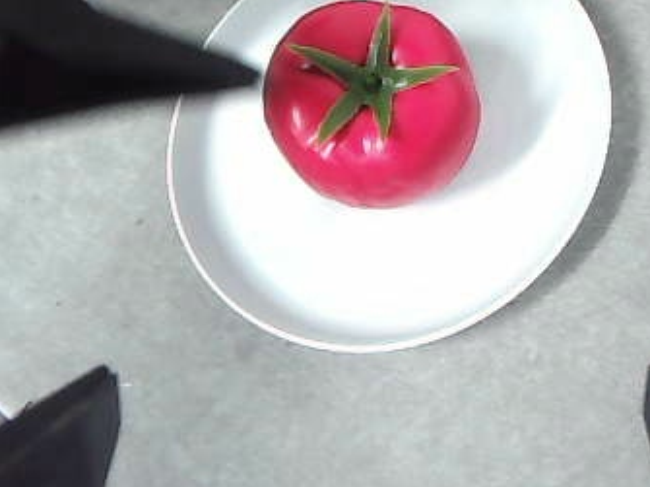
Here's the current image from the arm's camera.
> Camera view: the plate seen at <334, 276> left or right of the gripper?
Left, I think.
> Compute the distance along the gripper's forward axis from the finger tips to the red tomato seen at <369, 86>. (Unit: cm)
18.9 cm more.
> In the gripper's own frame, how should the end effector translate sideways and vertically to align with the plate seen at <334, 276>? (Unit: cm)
Move 2.0 cm to the left and 9.0 cm down.
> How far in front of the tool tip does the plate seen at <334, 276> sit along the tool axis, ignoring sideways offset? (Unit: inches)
Close to 8.2 in.
